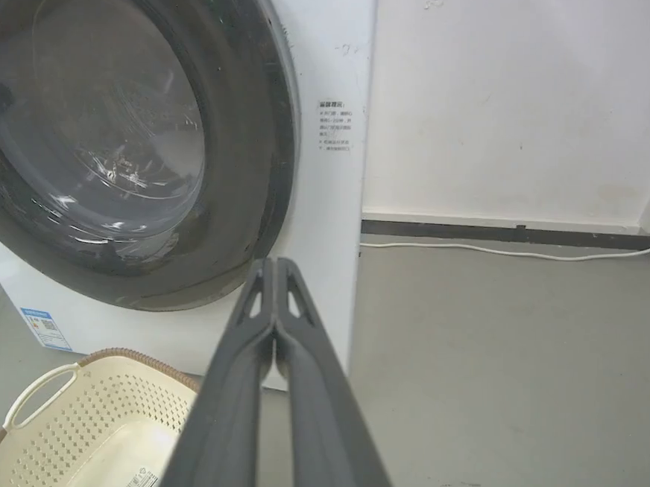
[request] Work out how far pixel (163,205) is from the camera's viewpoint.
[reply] Pixel (163,205) sits about 45.7 centimeters away.
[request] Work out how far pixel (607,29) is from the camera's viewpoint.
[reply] Pixel (607,29) sits about 75.1 centimeters away.
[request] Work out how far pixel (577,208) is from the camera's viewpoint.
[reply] Pixel (577,208) sits about 95.7 centimeters away.
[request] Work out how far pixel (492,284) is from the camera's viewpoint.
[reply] Pixel (492,284) sits about 89.4 centimeters away.
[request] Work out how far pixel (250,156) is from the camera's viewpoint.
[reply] Pixel (250,156) sits about 32.2 centimeters away.
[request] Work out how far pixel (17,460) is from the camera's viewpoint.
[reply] Pixel (17,460) sits about 40.8 centimeters away.
